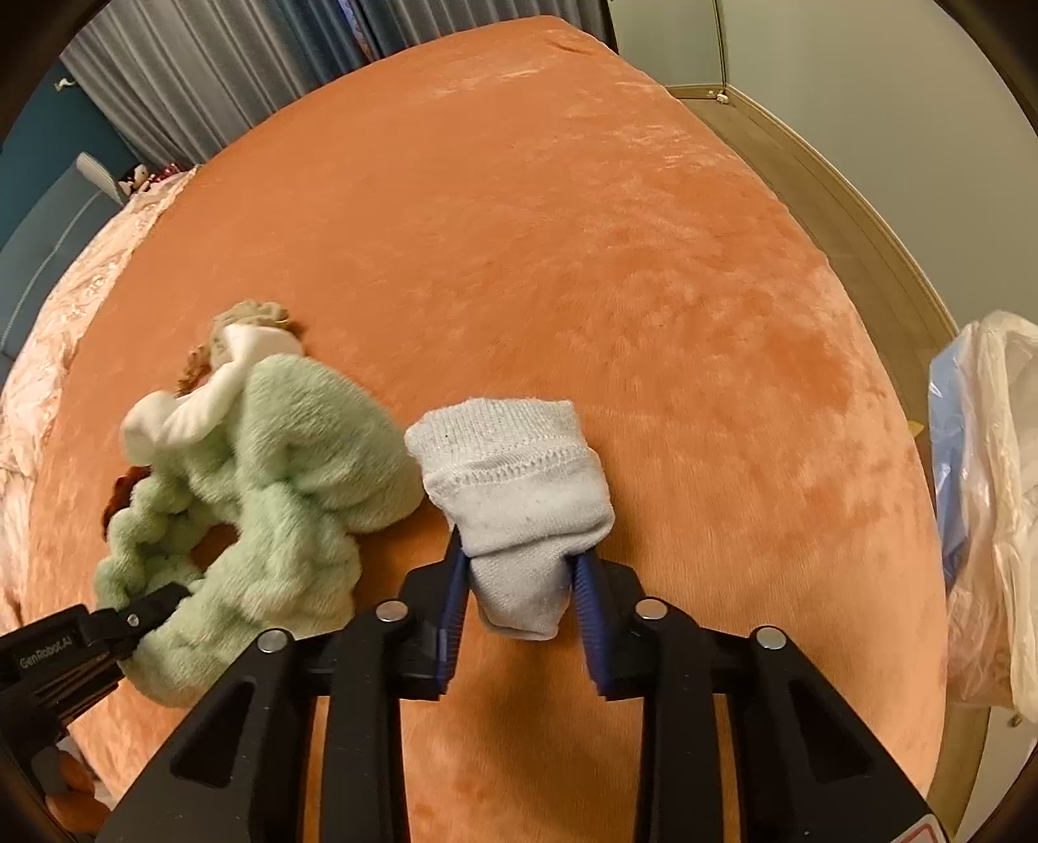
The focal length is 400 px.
**Is the list [the pale grey knit sock at (513, 472), the pale green scrunchie at (304, 463)] already sorted by image x from smallest to largest, with x growing rightward?**
no

**If the pale green scrunchie at (304, 463) were pushed directly away from the centre of the photo, which way would it move in the image, right or left?**
left

